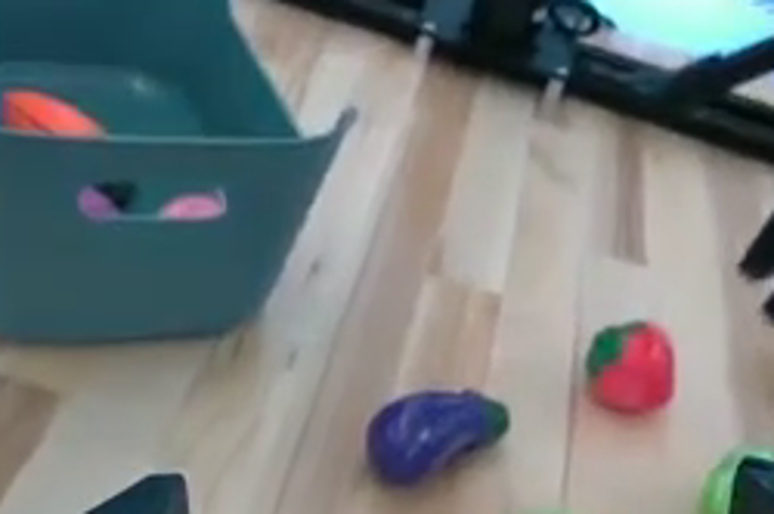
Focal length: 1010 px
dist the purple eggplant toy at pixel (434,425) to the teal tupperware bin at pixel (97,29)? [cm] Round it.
34

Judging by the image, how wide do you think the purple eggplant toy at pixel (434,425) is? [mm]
35

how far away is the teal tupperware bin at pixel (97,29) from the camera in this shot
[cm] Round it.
61

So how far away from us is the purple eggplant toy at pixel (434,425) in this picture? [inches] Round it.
17

